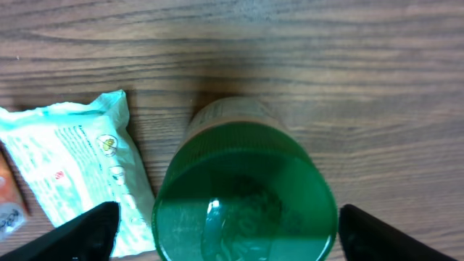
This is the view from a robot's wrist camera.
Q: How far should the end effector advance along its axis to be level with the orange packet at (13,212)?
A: Roughly 50 mm.
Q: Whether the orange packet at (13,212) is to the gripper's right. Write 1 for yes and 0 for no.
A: 0
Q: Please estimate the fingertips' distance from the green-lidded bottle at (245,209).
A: approx 17 mm
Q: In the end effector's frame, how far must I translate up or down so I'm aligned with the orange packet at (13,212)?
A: 48 mm down.
